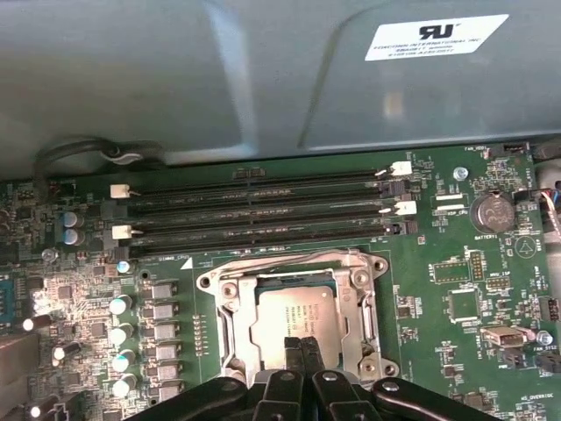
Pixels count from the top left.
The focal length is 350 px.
Input: The green motherboard located at (455, 289) is how far from the camera? No need to be exact.
Output: About 190 millimetres
Input: The grey case wall located at (175, 79) is how far from the camera? No need to be exact.
Output: About 104 millimetres
Input: The cpu cover located at (294, 269) is how far from the camera? No need to be exact.
Output: About 185 millimetres
